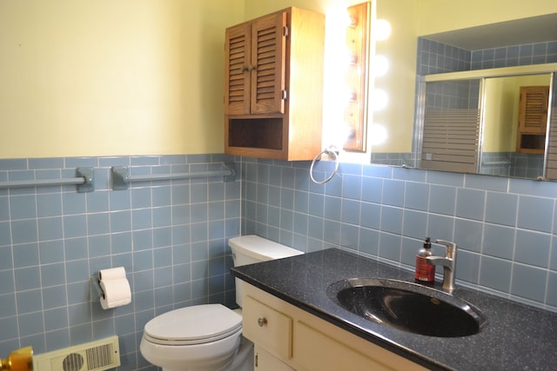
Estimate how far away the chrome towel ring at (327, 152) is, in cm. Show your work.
Edges: (339, 149), (311, 181)
True size ~ 19.1 cm
Size in pixels = sqrt((339 - 311)**2 + (181 - 149)**2) = 43 px
Focal length ~ 450 px
Distance from the camera = focal length * true size / size in pixels = 450 * 19.1 / 43 = 199.9 cm
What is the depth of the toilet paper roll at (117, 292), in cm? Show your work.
Edges: (99, 297), (131, 297)
True size ~ 14.8 cm
Size in pixels = 131 - 99 = 32 px
Distance from the camera = focal length * true size / size in pixels = 450 * 14.8 / 32 = 208.1 cm
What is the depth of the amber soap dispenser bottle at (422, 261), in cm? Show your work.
Edges: (427, 237), (425, 282)
True size ~ 15.9 cm
Size in pixels = sqrt((427 - 425)**2 + (282 - 237)**2) = 45 px
Distance from the camera = focal length * true size / size in pixels = 450 * 15.9 / 45 = 159.0 cm
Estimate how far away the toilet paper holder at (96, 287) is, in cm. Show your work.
Edges: (92, 274), (100, 298)
True size ~ 12.1 cm
Size in pixels = sqrt((100 - 92)**2 + (298 - 274)**2) = 25 px
Distance from the camera = focal length * true size / size in pixels = 450 * 12.1 / 25 = 217.8 cm
